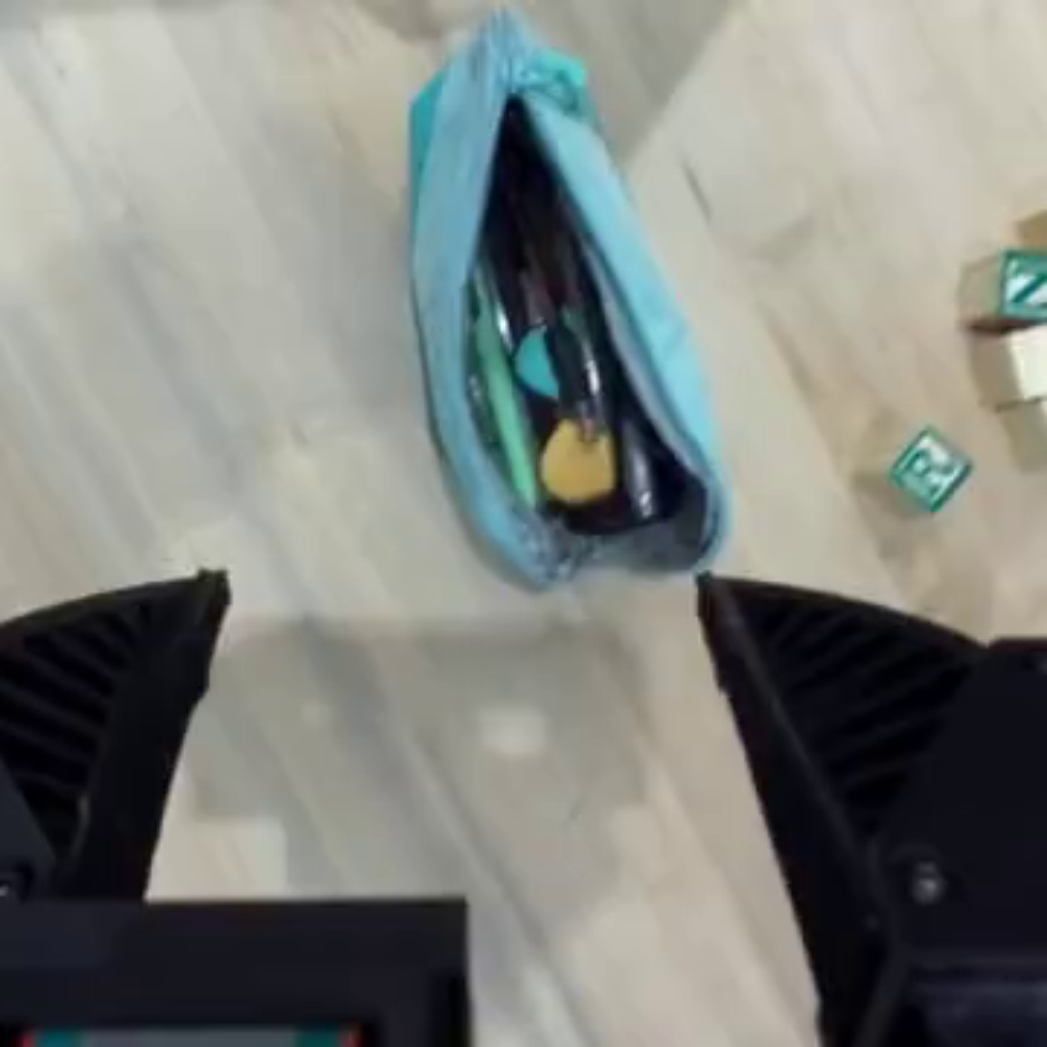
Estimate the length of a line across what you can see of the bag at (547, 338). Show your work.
Physical size ≈ 22.1 cm
Endpoints: (462, 54), (615, 564)
Apparent size = √((615 - 462)² + (564 - 54)²) = 532 px
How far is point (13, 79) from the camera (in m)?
0.443
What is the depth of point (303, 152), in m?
0.459
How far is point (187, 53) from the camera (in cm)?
45.3
